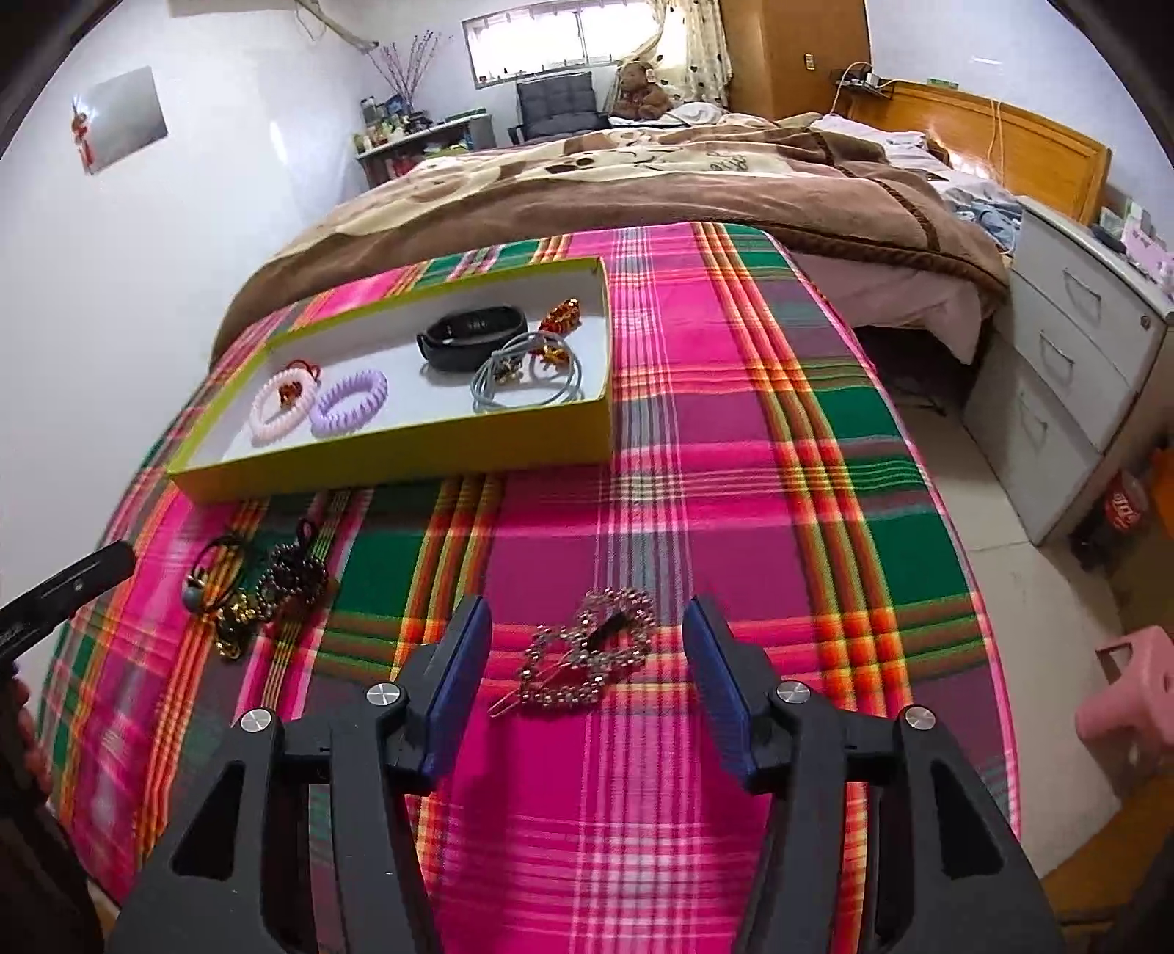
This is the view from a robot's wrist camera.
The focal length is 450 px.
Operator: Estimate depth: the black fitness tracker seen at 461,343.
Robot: Approx. 10.4 inches.
